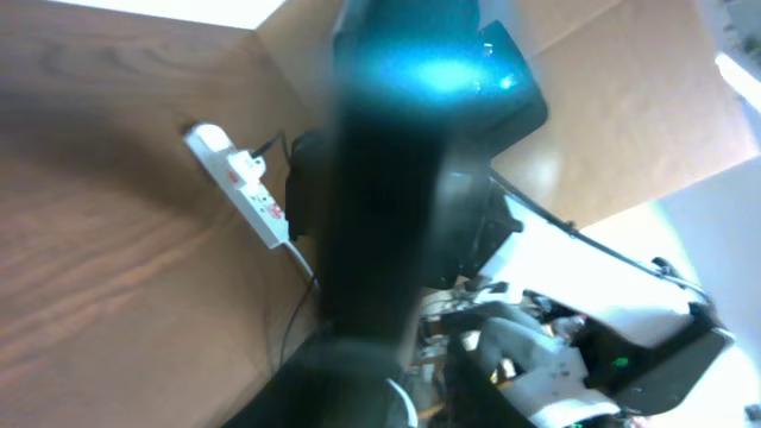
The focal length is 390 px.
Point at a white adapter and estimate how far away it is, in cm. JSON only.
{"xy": [236, 171], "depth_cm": 54.1}
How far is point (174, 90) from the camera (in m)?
0.582
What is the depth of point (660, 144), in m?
0.795
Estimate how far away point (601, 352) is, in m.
0.373
